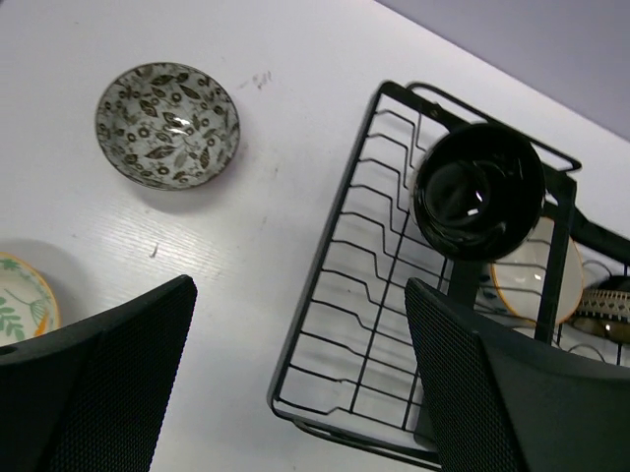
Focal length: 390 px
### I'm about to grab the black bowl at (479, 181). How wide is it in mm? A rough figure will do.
~104 mm

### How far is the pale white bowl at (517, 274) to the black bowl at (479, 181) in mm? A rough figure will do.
~111 mm

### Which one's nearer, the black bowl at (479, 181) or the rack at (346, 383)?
The black bowl

